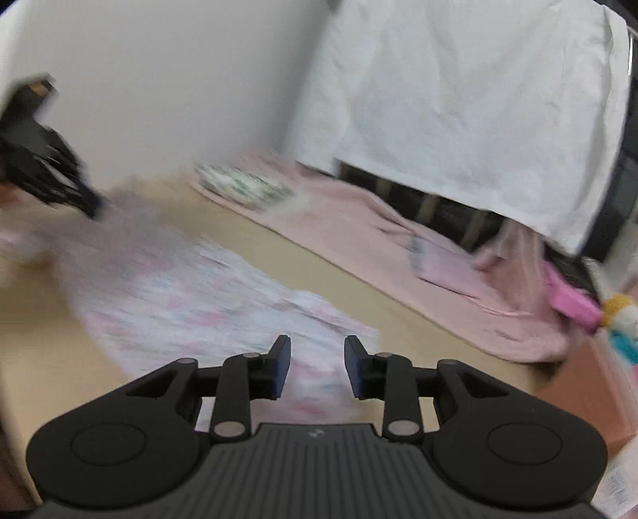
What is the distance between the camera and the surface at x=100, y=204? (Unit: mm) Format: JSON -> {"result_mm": 271}
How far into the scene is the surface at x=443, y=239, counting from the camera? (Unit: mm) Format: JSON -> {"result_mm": 649}
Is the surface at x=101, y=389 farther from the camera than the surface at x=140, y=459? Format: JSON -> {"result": true}
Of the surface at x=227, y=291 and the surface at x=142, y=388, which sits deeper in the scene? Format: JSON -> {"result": "surface at x=227, y=291"}
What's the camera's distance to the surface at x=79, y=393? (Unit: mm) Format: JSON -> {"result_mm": 164}
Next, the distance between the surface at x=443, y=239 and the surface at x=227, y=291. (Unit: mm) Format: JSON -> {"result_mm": 513}
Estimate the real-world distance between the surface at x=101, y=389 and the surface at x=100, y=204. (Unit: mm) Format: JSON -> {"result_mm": 212}
